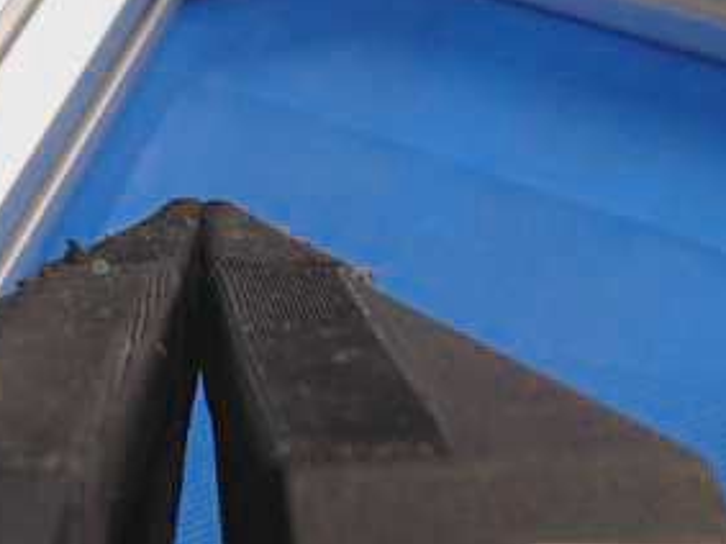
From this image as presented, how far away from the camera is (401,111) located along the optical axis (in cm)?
31.3

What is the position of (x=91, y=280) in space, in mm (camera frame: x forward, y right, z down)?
(122, -20, 1)

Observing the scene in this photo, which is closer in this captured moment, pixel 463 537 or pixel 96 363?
pixel 463 537

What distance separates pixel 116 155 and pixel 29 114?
36 mm

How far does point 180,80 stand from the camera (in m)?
0.309

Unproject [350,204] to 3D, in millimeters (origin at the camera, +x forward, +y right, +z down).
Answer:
(297, -2, -12)

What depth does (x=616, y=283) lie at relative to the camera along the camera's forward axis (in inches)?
11.62

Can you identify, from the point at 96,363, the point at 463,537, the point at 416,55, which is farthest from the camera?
the point at 416,55

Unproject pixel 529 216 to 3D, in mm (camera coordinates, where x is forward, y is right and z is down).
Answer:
(302, 30, -10)

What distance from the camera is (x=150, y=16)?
0.306 meters

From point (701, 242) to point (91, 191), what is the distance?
0.364 feet

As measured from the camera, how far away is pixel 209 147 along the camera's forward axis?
300 mm

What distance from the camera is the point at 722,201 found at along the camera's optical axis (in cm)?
31.2

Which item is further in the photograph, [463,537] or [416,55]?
[416,55]

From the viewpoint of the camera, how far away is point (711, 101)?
329 millimetres

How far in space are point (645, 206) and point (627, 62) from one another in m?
0.038

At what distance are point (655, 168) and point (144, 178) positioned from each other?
97 millimetres

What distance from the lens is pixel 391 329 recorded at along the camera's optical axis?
0.108 m

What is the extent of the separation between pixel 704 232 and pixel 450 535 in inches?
9.43

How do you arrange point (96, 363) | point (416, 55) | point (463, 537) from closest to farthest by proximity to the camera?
point (463, 537), point (96, 363), point (416, 55)

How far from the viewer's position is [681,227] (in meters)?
0.307

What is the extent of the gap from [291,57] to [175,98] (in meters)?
0.026
